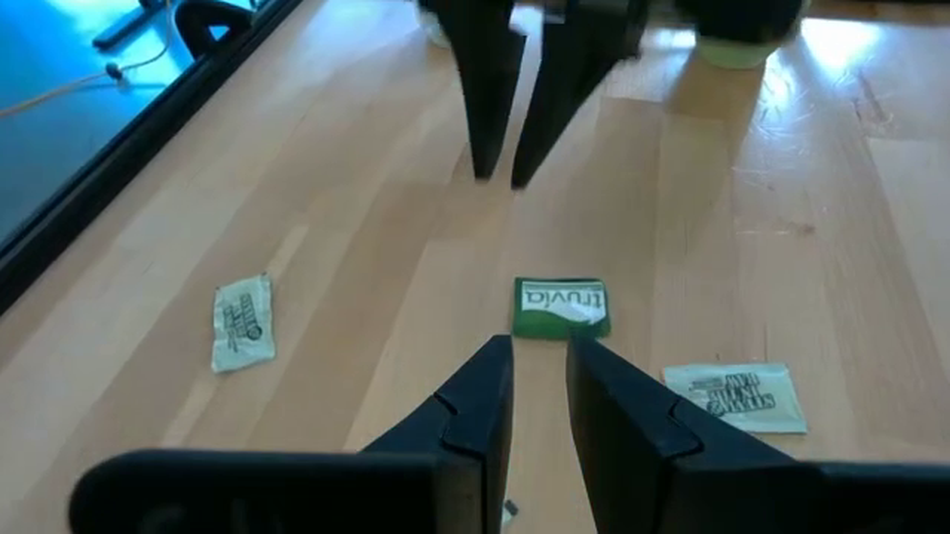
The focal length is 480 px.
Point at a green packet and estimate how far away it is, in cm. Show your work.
Location: (561, 307)
Endpoints: (512, 308), (607, 310)
Apparent size = √((607 − 512)² + (310 − 308)²) = 95 px
Actual size ≈ 5.3 cm
Depth = focal length × actual size ÷ apparent size = 480 × 5.3 ÷ 95 = 26.8 cm
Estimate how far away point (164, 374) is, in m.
0.262
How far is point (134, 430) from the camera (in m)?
0.244
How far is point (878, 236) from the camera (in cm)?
29.2
